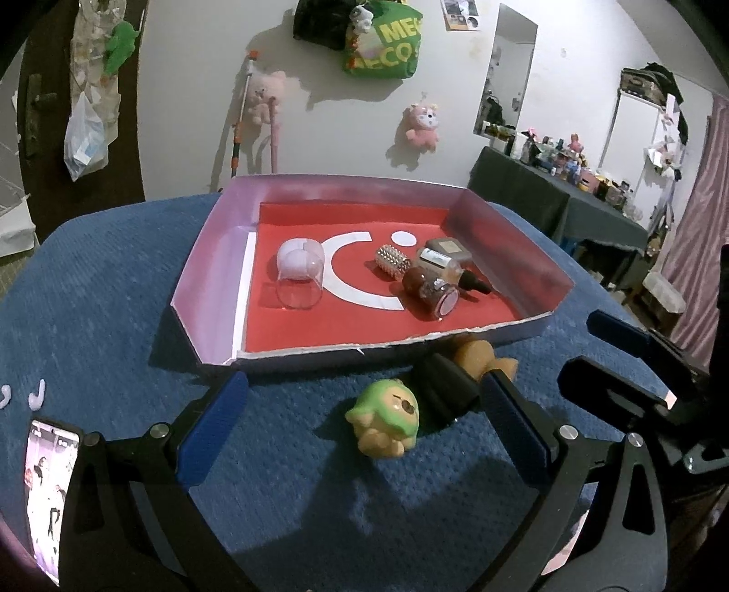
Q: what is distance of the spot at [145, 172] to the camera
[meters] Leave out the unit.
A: 1.050
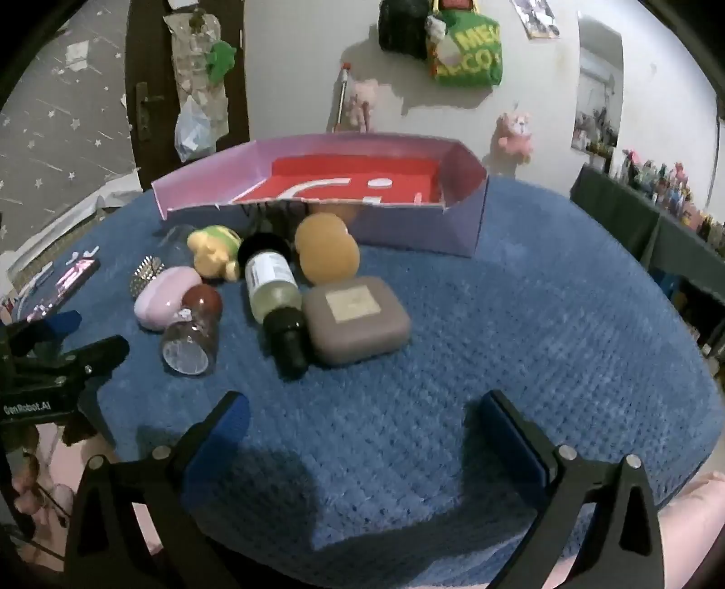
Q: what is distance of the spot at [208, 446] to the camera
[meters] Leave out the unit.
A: 0.073
